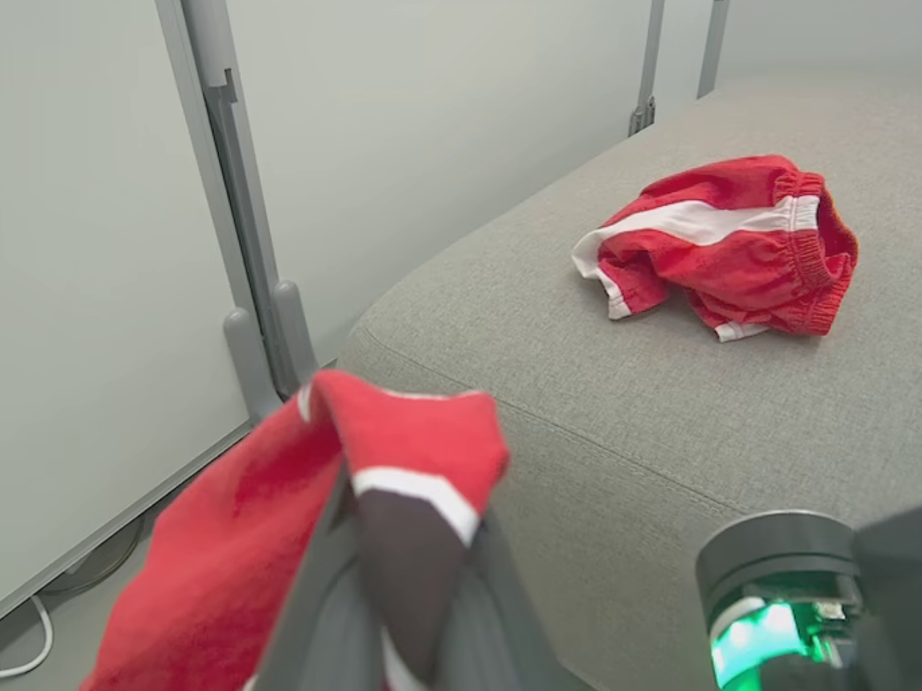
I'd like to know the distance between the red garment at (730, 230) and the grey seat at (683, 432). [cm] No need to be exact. 15
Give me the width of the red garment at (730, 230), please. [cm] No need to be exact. 13
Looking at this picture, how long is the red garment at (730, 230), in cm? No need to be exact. 21
